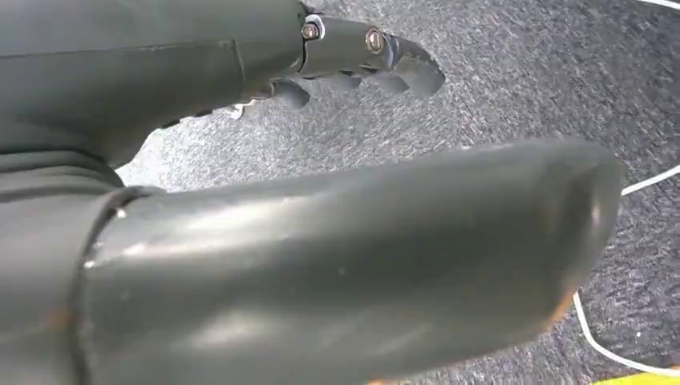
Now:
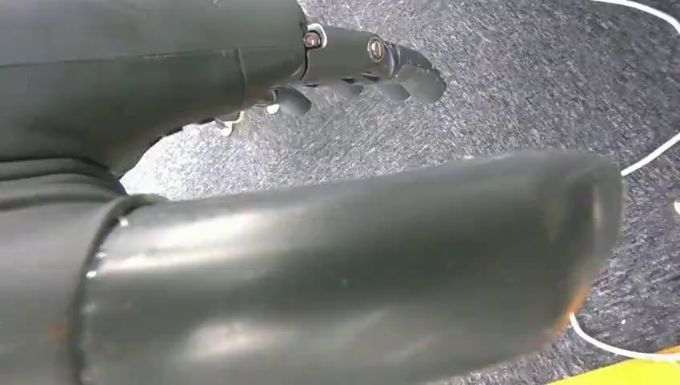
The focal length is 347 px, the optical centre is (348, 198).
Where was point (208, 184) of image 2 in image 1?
[214, 167]
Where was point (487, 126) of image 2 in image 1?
[508, 124]
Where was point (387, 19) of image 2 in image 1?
[410, 8]
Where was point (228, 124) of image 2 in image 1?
[239, 107]
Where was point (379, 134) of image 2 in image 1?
[394, 126]
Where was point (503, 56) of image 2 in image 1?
[531, 53]
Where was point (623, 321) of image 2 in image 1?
[638, 333]
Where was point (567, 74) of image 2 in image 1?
[597, 75]
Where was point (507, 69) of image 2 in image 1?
[534, 67]
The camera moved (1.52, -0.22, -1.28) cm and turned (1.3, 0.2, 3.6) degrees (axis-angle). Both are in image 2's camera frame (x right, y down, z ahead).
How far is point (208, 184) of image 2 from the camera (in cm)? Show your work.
Match in image 1: (214, 167)
Lens distortion: small
Corrected for the turn = (214, 167) rotated by (-1.3, -0.2, -3.6) degrees = (211, 183)
Parallax in x = 211 - 208 = 3 px, too small to triangulate
Estimated depth: about 81.2 cm
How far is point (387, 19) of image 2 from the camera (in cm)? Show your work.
Match in image 1: (410, 8)
Lens distortion: small
Corrected for the turn = (410, 8) rotated by (-1.3, -0.2, -3.6) degrees = (396, 15)
Parallax in x = 396 - 387 = 9 px, too small to triangulate
Estimated depth: about 60.4 cm
